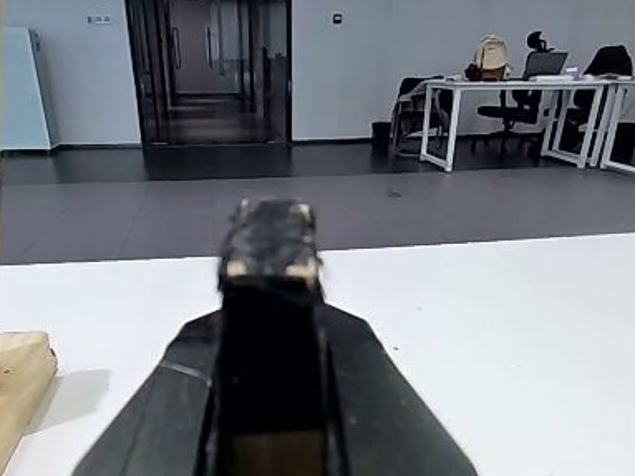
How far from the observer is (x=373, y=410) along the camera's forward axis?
0.064 meters

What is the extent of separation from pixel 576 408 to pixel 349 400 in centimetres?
23.5

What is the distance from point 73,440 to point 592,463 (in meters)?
0.233

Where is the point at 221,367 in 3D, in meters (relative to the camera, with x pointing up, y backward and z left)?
(-0.019, -0.070, 0.014)

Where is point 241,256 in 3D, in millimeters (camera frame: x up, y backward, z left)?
(-3, -71, 11)

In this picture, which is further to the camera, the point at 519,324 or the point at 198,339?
the point at 519,324

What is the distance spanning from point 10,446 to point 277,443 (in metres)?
0.199

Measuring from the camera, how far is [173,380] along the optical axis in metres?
0.069

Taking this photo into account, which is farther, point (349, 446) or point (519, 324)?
point (519, 324)

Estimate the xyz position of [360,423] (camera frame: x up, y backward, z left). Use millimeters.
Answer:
(-23, -62, -5)

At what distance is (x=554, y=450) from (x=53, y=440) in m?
0.230

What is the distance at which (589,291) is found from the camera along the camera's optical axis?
1.256ft

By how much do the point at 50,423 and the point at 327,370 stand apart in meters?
0.218

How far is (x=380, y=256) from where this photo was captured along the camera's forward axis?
44.9cm

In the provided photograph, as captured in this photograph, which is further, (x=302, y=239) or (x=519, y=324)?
(x=519, y=324)

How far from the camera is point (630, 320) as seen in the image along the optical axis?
0.342m

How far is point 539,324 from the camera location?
1.098 ft

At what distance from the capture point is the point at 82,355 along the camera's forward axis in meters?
0.292

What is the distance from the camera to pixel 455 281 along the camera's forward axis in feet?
1.309

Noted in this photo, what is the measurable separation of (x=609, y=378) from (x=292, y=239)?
0.896 ft

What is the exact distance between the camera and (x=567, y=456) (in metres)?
0.222
